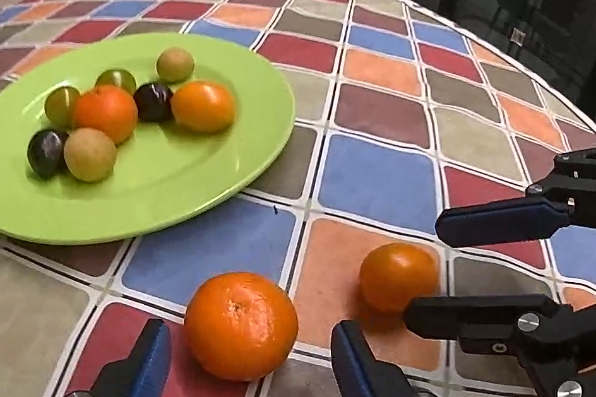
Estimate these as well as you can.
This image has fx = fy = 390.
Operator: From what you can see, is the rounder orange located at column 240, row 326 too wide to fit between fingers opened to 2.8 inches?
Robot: nope
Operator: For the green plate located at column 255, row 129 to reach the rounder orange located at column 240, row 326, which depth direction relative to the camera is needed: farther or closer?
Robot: closer
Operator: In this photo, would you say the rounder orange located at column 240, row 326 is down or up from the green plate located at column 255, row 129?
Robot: down
